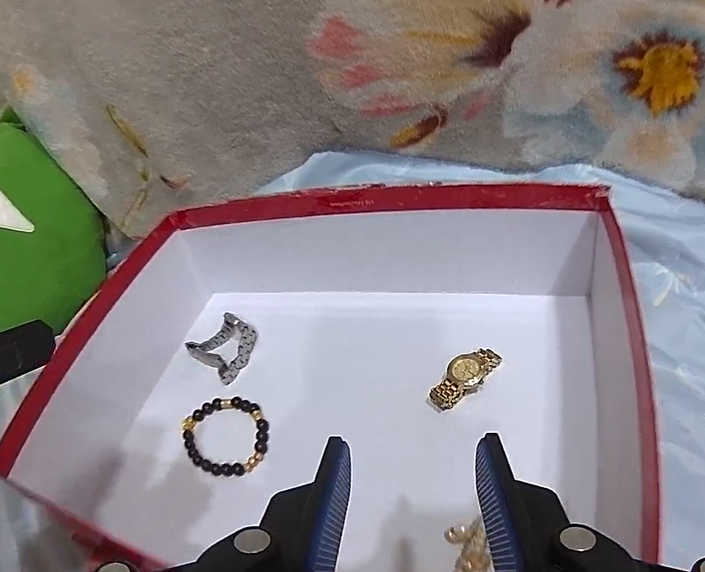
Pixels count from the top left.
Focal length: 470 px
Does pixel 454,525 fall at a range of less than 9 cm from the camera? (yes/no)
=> No.
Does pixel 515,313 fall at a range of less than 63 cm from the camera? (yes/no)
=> Yes.
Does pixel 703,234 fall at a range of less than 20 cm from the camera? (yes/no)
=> No.
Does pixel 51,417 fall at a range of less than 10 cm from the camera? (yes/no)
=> No.
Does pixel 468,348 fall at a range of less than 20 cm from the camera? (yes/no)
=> No.
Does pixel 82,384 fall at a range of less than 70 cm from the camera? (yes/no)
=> Yes.
